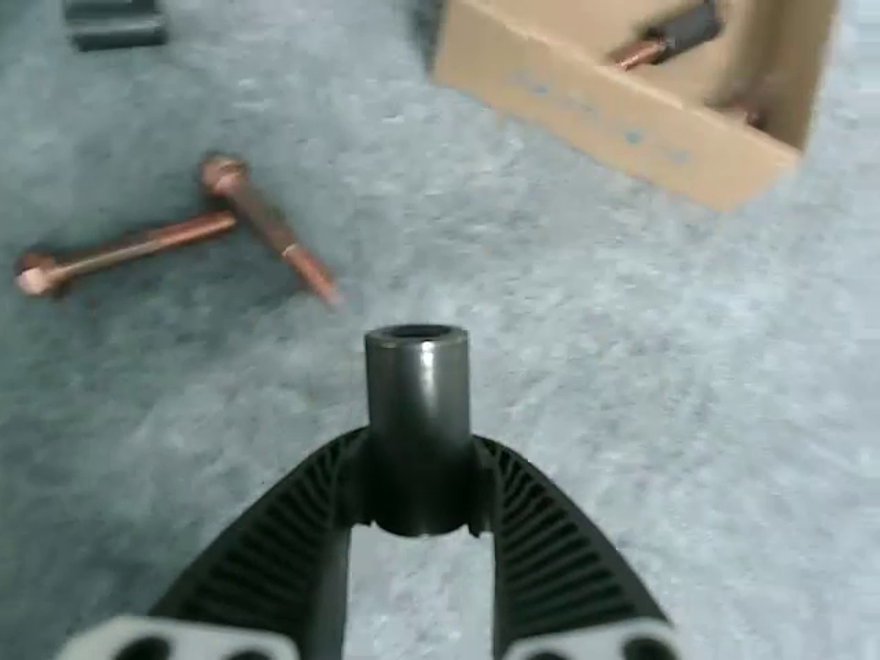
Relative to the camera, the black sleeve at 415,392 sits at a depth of 10.2 centimetres.
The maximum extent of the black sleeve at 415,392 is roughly 3.7 centimetres.
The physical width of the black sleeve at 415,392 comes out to 1.8 centimetres.
